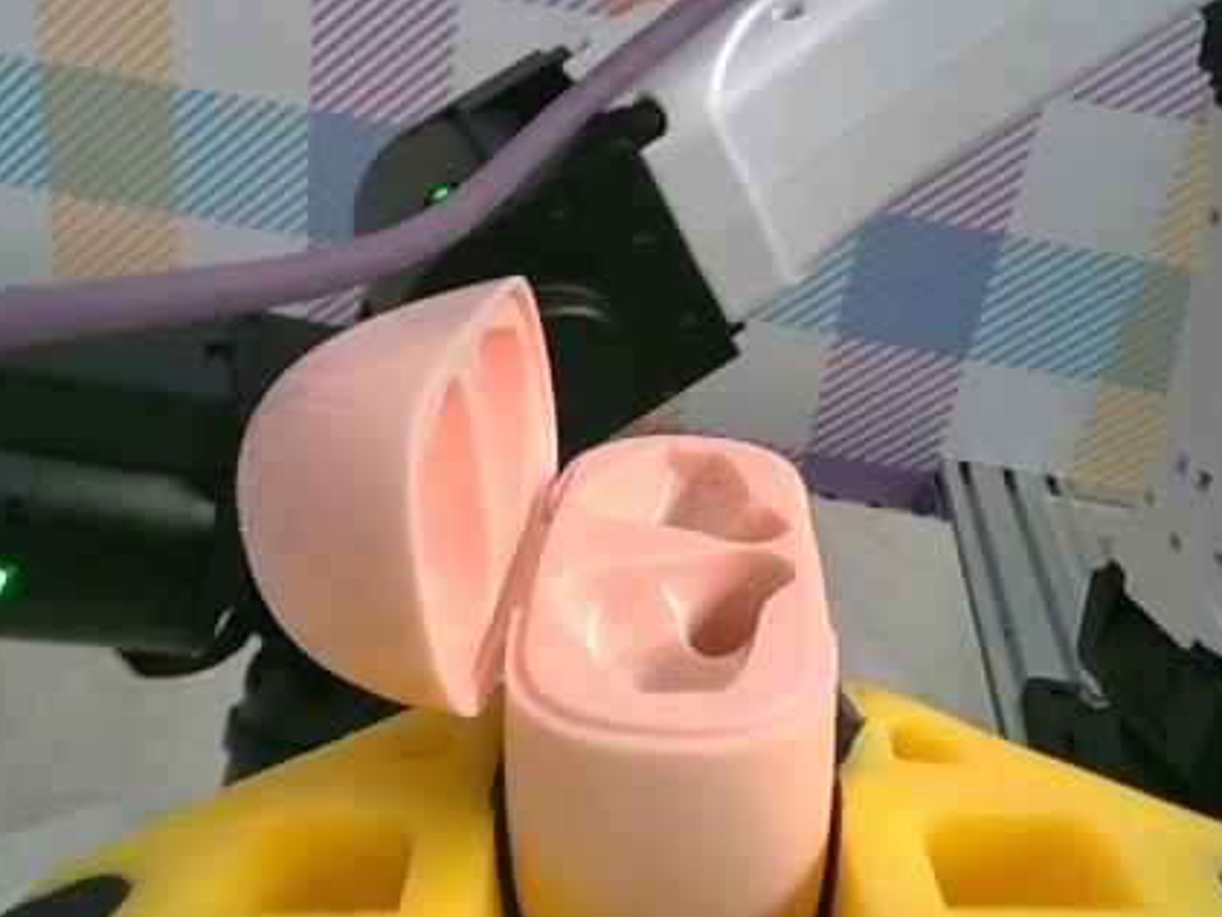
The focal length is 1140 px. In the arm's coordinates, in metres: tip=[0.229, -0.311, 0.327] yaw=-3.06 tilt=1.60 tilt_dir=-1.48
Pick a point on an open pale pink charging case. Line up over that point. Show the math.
Open pale pink charging case: pixel (666, 773)
Spot straight below the gripper: (672, 757)
Error right in the image ≈ -0.004 m
Error up in the image ≈ -0.025 m
Image right, in the arm's axes = (cos(yaw), sin(yaw)) = (cos(-3.06), sin(-3.06)) = (-0.997, -0.082)
Image up, in the arm's axes = (-sin(yaw), cos(yaw)) = (0.082, -0.997)
Move = error right × image right + error up × image up = -0.004 × (-0.997, -0.082) + (-0.025) × (0.082, -0.997) = (0.002, 0.025) m
Target = tip + move = (0.229, -0.311) + (0.002, 0.025) = (0.231, -0.286) m
Distance to move = √(0.002² + 0.025²) = 0.025 m
Lined up before the move (within 0.02 m)? 0.025 ≥ 0.02, so no
